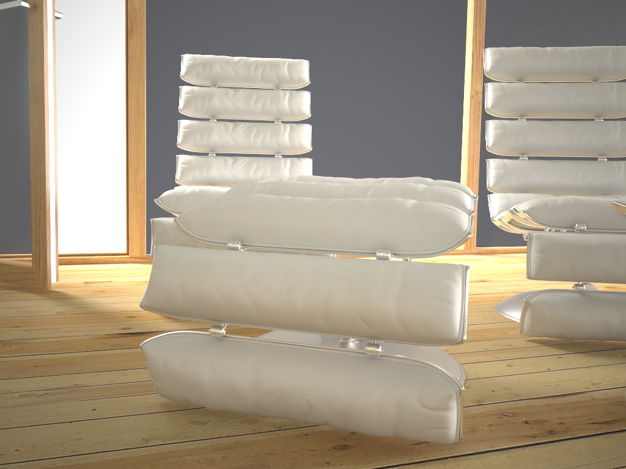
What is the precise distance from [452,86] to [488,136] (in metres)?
1.17

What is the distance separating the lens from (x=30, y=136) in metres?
1.93

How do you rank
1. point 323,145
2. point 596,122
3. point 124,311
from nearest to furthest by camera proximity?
1. point 124,311
2. point 596,122
3. point 323,145

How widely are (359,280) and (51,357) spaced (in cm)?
84

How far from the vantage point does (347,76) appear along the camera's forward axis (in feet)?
9.64

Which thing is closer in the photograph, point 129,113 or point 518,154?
point 518,154

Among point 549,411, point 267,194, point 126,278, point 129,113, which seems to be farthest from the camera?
point 129,113

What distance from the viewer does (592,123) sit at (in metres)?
1.99

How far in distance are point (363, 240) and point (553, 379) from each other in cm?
59

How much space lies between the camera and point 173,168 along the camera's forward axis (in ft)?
8.87

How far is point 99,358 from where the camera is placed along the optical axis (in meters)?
1.26

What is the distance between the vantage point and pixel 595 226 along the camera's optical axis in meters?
1.45

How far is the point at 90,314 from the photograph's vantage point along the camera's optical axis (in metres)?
1.66

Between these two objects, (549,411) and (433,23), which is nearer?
(549,411)

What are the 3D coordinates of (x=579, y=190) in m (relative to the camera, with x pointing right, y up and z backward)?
(0.96, 0.10, -1.96)

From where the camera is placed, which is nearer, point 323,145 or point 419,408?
point 419,408

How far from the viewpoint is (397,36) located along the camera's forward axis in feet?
9.86

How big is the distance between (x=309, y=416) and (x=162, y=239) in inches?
35.0

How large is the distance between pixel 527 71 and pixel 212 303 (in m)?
1.72

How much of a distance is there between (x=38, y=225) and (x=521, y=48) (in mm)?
1929

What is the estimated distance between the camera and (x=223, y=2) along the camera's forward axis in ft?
8.90

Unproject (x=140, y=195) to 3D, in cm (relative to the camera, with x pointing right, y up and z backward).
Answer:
(-84, 11, -264)

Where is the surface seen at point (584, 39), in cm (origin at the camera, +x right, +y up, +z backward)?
(170, 111, -338)
